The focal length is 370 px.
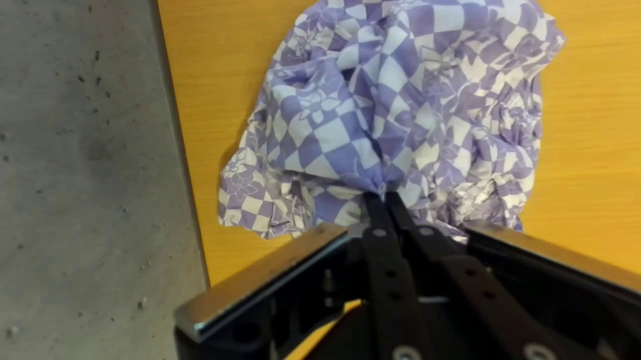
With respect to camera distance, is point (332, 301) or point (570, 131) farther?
point (570, 131)

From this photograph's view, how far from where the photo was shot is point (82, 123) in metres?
0.210

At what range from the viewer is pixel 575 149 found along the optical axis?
0.311 metres

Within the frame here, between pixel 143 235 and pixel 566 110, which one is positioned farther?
pixel 566 110

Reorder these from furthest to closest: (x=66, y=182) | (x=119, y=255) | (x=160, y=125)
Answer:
(x=160, y=125), (x=119, y=255), (x=66, y=182)

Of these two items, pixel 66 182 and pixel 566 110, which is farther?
pixel 566 110

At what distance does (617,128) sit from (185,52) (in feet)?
1.180

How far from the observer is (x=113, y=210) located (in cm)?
22.8

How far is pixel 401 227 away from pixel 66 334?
17.7cm

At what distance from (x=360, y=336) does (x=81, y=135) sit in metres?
0.200

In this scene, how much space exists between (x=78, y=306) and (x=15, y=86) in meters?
0.114

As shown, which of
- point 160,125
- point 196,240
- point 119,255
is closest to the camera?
point 119,255

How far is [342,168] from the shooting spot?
0.162 meters

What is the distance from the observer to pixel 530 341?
71mm

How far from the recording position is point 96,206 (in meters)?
0.213

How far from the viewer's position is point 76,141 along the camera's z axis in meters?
0.204

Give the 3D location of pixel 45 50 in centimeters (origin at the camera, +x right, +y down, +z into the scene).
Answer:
(-14.1, -6.6, 18.8)

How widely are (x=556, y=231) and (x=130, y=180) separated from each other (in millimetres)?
357

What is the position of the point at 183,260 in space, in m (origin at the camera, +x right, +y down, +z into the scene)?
(-0.119, 0.070, 0.319)

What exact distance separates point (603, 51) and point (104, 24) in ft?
1.184

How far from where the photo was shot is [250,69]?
29.7 centimetres

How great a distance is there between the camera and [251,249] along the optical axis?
34.8 cm

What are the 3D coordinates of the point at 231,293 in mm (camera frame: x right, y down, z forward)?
(-22, 28, 89)
